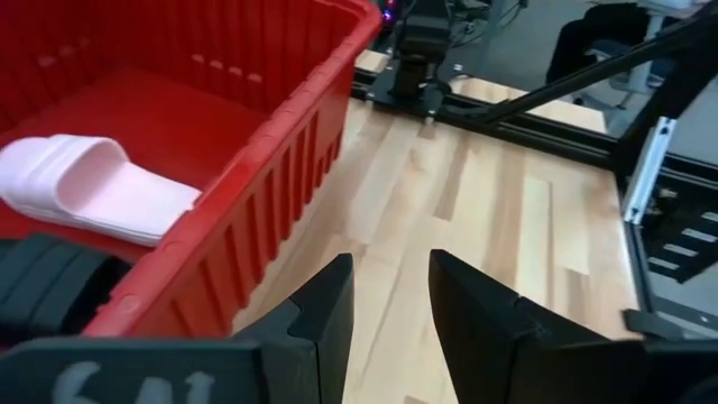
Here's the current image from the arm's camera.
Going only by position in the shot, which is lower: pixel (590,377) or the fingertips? pixel (590,377)
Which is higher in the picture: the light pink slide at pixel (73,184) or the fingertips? the light pink slide at pixel (73,184)
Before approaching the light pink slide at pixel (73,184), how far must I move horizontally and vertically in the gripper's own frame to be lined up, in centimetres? 31.3 left / 5.2 down
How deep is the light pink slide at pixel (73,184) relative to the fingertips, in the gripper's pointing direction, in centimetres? 26.3
